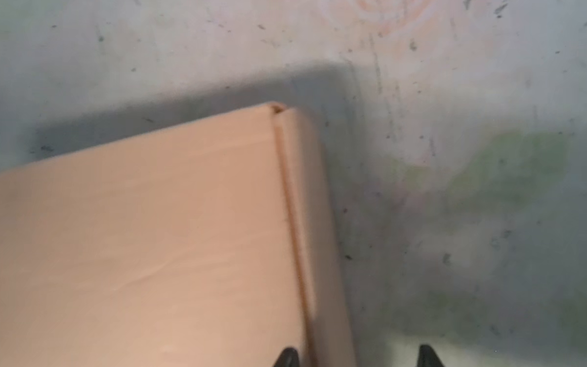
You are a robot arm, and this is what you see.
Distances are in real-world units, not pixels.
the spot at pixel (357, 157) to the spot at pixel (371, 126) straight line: 1.5cm.
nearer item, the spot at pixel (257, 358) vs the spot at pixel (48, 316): The spot at pixel (257, 358).
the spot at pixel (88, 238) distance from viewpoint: 13.4cm.
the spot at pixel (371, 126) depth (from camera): 14.4cm.
